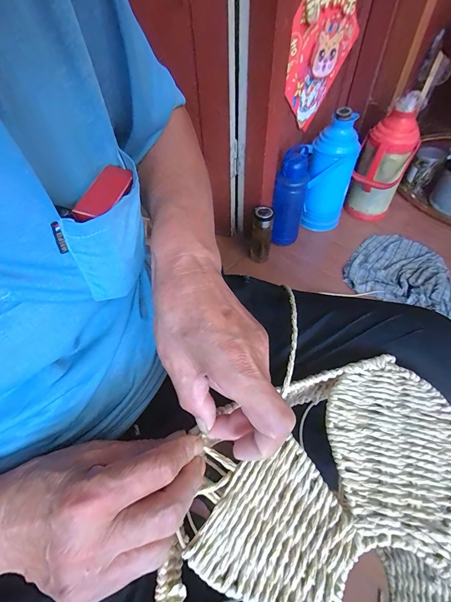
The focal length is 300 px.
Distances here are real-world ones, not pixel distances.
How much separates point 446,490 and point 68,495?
0.274 meters

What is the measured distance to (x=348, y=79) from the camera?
1025 millimetres

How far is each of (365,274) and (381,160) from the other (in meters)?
0.380

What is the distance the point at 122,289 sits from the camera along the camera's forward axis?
25.8 centimetres

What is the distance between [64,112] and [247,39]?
2.177 feet

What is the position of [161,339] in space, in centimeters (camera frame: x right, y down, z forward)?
(-4.7, 2.8, 22.0)

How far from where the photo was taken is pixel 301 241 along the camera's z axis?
109.1 centimetres

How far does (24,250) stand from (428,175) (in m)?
1.432

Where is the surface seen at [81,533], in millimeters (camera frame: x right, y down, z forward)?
(-82, 133, 169)

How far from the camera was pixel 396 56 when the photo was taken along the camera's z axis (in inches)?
35.90

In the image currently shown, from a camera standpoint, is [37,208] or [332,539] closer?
[37,208]

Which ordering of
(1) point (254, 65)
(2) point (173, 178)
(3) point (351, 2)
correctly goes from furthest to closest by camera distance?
(3) point (351, 2)
(1) point (254, 65)
(2) point (173, 178)

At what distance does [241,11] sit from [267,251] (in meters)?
0.592

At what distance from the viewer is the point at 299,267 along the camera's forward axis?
3.314 feet

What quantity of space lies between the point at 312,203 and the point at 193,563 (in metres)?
1.037

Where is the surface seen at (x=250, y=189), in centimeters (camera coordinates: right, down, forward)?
(7.7, -34.2, 91.1)

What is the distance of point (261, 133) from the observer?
0.773 meters

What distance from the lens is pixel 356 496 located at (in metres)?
0.231

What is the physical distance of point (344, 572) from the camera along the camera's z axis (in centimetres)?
20.6

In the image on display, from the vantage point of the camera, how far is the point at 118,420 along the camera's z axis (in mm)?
281

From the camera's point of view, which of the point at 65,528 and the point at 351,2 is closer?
the point at 65,528

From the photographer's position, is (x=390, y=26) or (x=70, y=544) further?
(x=390, y=26)

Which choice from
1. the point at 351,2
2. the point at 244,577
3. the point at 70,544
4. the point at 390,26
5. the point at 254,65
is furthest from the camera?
the point at 390,26
